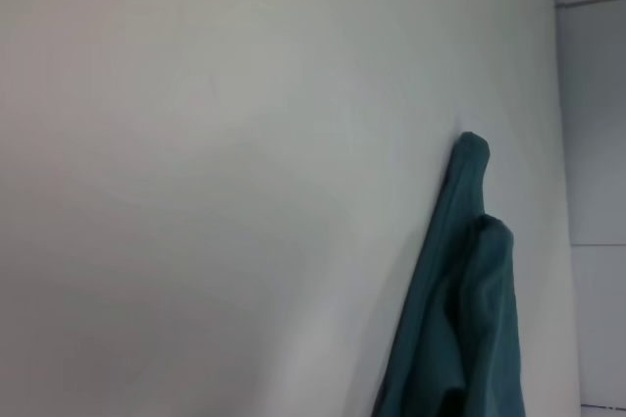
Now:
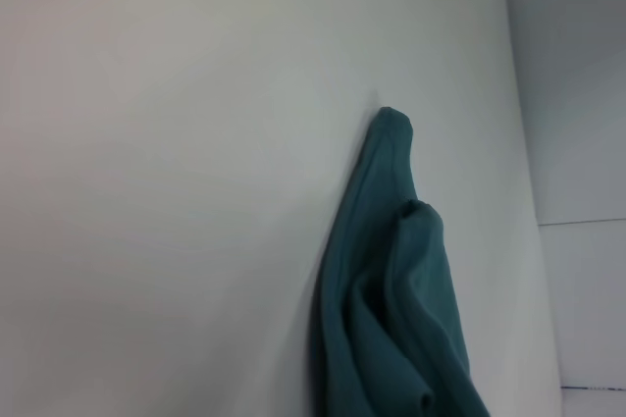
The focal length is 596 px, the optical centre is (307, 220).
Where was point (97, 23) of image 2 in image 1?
[304, 72]
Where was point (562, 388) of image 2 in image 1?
[582, 405]
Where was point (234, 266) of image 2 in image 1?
[366, 264]
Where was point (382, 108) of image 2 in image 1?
[464, 133]
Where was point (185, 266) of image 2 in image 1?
[341, 261]
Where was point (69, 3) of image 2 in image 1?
[291, 59]
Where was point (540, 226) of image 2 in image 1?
[572, 246]
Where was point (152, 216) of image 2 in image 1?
[325, 221]
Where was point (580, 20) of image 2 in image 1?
[625, 51]
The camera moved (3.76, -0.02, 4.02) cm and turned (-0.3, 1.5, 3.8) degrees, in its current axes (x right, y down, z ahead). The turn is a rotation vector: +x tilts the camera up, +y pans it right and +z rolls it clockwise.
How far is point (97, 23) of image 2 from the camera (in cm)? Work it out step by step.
In image 1: (304, 72)
Lens distortion: small
With the camera's turn undone = (304, 72) rotated by (0.3, -1.5, -3.8) degrees = (278, 70)
Shift in x = 278 - 97 = 181 px
Pixels from centre = 278 - 307 = -29 px
Depth = (focal length * move right - pixels from centre * move ahead) / shift = (596 * 3.76 - (-29) * 4.02) / 181 = (2240.96 - (-116.58)) / 181 = 2357.54 / 181 = 13.0 cm
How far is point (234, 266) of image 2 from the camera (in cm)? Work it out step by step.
In image 1: (366, 264)
Lens distortion: small
With the camera's turn undone = (366, 264) rotated by (0.3, -1.5, -3.8) degrees = (353, 257)
Shift in x = 353 - 234 = 119 px
Pixels from centre = 353 - 307 = 46 px
Depth = (focal length * move right - pixels from centre * move ahead) / shift = (596 * 3.76 - 46 * 4.02) / 119 = (2240.96 - 184.92) / 119 = 2056.04 / 119 = 17.3 cm
